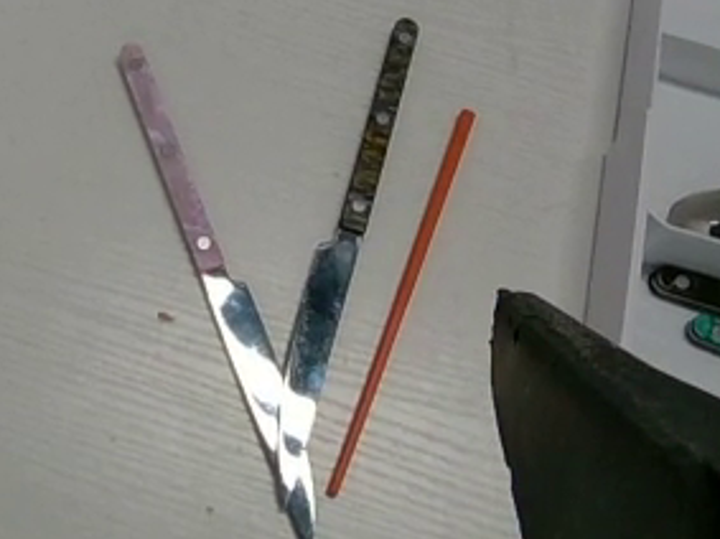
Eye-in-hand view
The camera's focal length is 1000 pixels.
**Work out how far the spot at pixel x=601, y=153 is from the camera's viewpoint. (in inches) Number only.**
19.0

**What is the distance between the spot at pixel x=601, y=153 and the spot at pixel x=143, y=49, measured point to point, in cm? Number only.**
22.1

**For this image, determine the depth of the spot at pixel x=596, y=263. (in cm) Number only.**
45.4

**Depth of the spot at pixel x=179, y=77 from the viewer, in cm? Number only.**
45.2

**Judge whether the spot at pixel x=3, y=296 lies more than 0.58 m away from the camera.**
Nope.

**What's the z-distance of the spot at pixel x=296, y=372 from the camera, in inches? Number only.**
16.3

